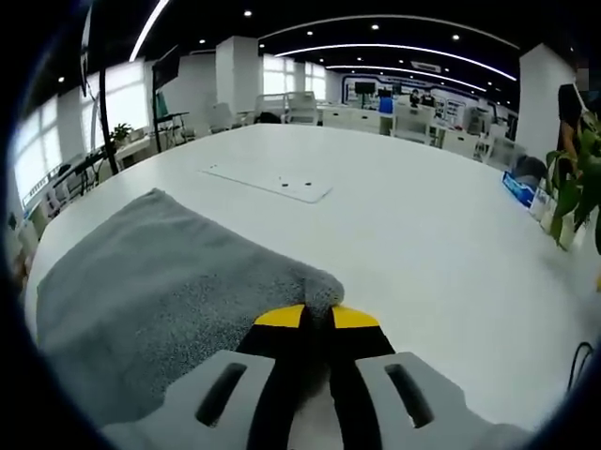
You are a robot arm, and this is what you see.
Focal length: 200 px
Depth reading at the point at <419, 166>? Tell me briefly. Around 15.2in.
Please verify whether the lens is less than 7.7in from the point at <200, 182>. no
what depth is the point at <384, 317> at
Tell me briefly. Maybe 4.6in.
